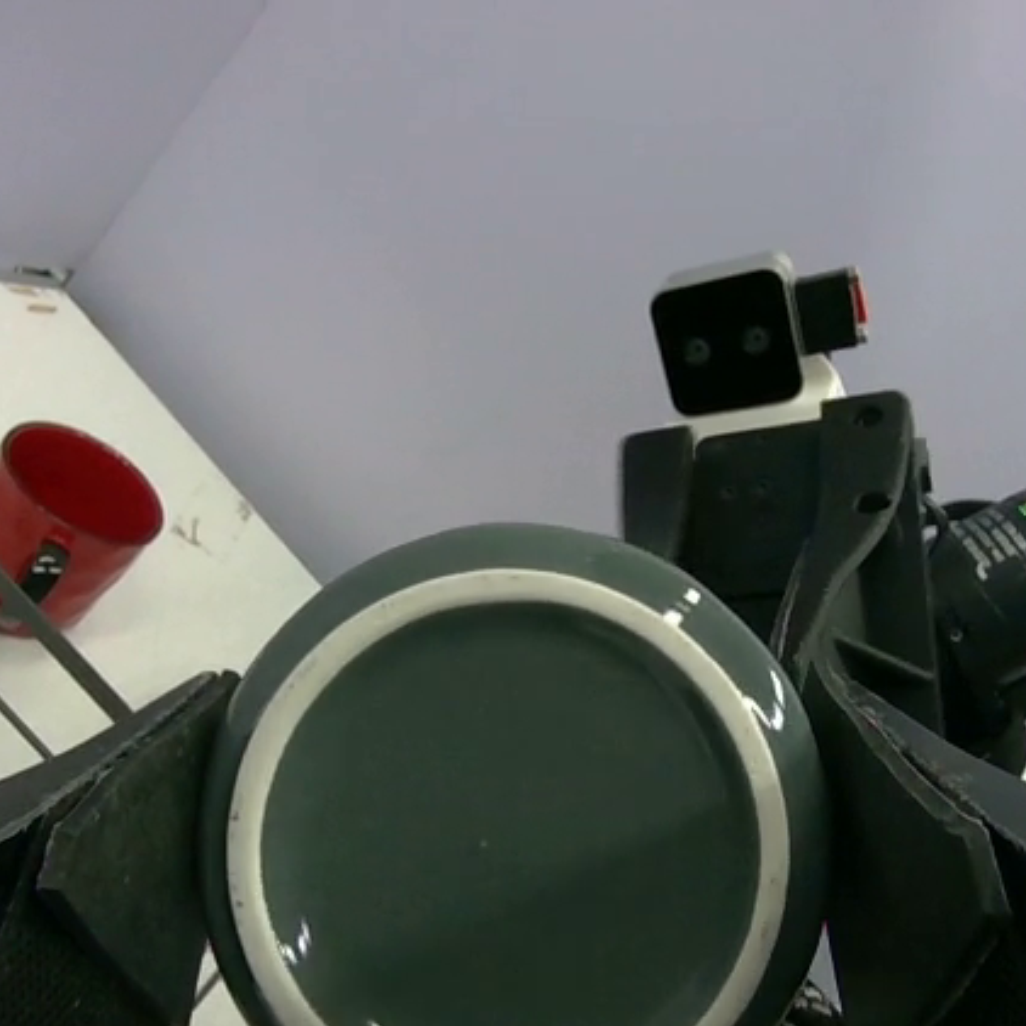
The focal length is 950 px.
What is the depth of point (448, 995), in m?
0.119
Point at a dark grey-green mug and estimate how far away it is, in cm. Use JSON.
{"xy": [516, 840], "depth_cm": 12.1}
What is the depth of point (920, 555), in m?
0.235
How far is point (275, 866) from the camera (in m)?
0.121
